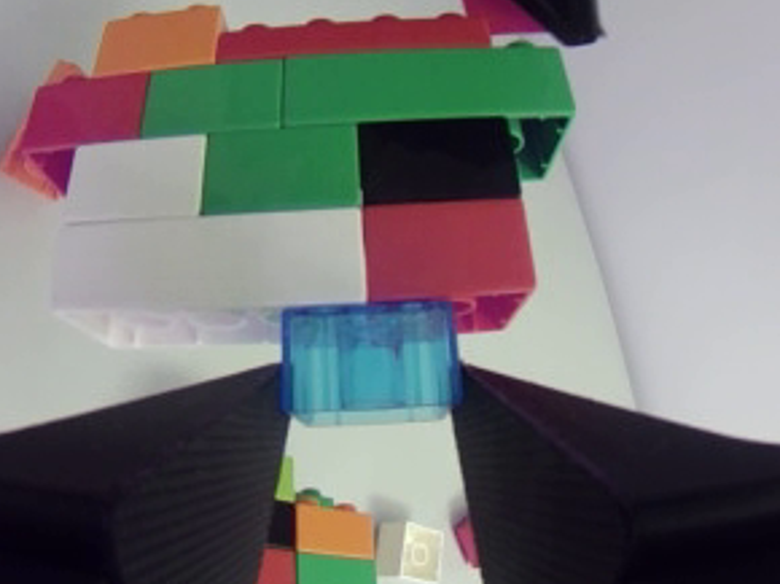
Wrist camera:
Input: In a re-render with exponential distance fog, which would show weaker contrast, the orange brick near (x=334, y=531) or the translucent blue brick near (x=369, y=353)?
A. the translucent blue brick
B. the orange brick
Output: B
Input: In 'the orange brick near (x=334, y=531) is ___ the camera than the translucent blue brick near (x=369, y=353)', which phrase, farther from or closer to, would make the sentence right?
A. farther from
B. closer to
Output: A
